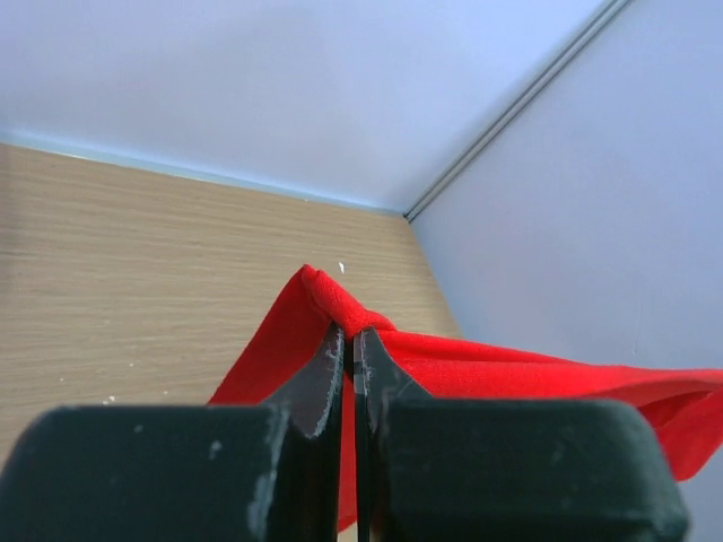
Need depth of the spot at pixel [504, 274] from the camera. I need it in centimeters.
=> About 105.4 centimeters.
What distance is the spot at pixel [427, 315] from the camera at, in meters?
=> About 1.043 meters.
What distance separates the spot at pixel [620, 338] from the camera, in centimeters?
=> About 84.9 centimeters.
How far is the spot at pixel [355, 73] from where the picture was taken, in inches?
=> About 33.1 inches.
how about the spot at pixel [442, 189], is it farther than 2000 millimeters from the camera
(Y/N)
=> N.
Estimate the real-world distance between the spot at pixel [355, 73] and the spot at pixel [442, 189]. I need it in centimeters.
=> About 46.3 centimeters.
